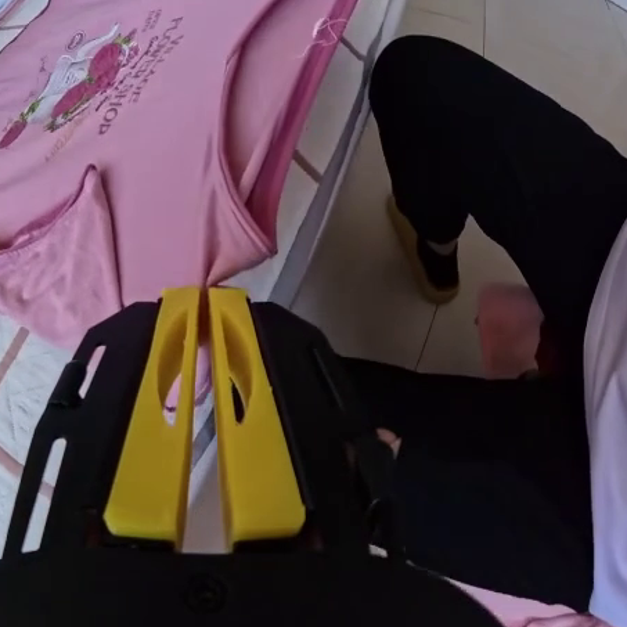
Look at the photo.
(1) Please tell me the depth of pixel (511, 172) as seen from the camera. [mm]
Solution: Pixel (511, 172) sits about 387 millimeters away.
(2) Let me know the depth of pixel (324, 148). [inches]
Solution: 15.3 inches or so.
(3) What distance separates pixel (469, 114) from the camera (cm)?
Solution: Pixel (469, 114) sits about 39.6 centimeters away.
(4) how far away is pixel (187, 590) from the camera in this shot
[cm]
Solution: That's 4.7 centimeters.
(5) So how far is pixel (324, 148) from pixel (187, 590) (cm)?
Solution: Close to 40.3 centimeters.
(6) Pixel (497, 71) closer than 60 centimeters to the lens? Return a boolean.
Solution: true
